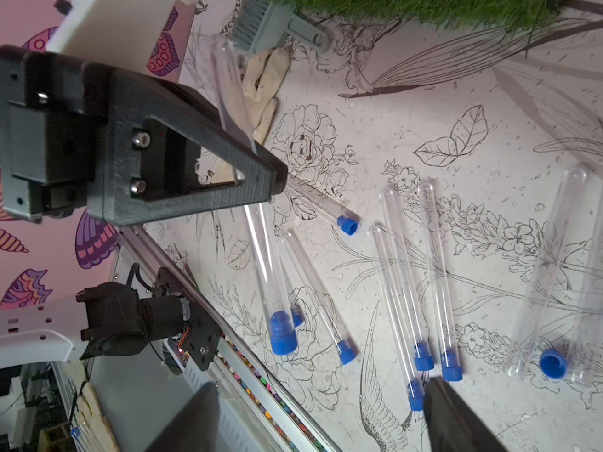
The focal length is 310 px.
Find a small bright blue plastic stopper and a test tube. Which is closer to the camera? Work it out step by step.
Small bright blue plastic stopper: pixel (423, 360), depth ≈ 27.0 cm
Test tube: pixel (301, 262), depth ≈ 37.4 cm
Comparison: 27.0 < 37.4
Closer: small bright blue plastic stopper
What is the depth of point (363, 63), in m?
0.343
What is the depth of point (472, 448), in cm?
6.8
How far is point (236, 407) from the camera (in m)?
0.430
